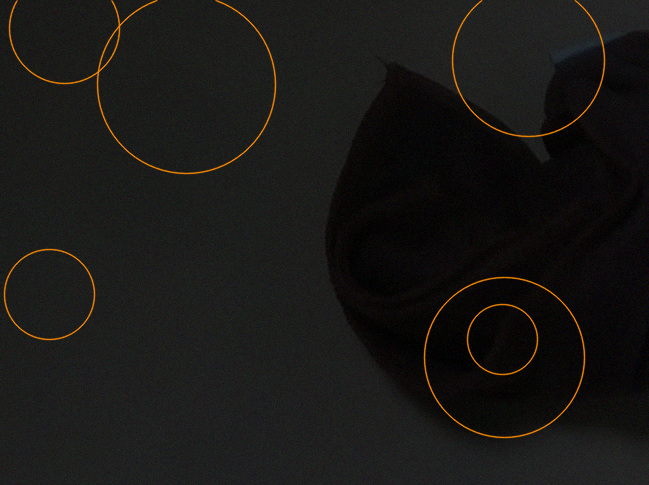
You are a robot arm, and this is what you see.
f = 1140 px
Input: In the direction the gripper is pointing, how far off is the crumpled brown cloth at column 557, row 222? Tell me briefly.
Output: Something like 186 millimetres.
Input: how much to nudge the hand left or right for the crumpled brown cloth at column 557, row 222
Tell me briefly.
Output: Around 64 millimetres right.
